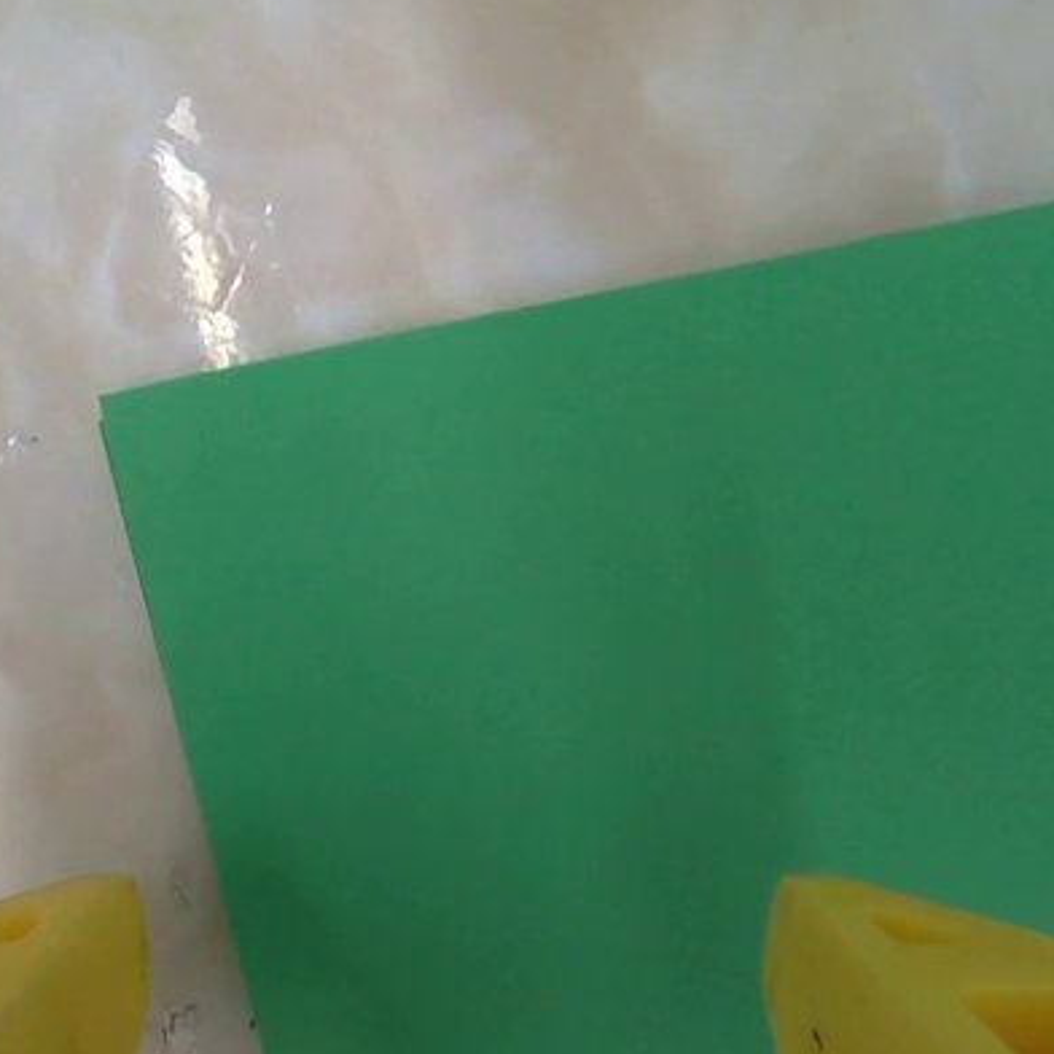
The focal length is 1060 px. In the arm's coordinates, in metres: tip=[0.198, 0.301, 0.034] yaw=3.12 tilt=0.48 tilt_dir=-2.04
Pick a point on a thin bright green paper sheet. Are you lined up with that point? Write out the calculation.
Thin bright green paper sheet: pixel (888, 557)
Where the gripper would land: (406, 836)
Error right in the image ≈ 0.060 m
Error up in the image ≈ 0.031 m
Image right, in the arm's axes = (cos(yaw), sin(yaw)) = (cos(3.12), sin(3.12)) = (-1.000, 0.022)
Image up, in the arm's axes = (-sin(yaw), cos(yaw)) = (-0.022, -1.000)
Move = error right × image right + error up × image up = 0.060 × (-1.000, 0.022) + 0.031 × (-0.022, -1.000) = (-0.061, -0.030) m
New position = tip + move = (0.198, 0.301) + (-0.061, -0.030) = (0.137, 0.271) m
Distance to move = √((-0.061)² + (-0.030)²) = 0.068 m
Lined up (within 0.02 m)? 0.068 ≥ 0.02, so no
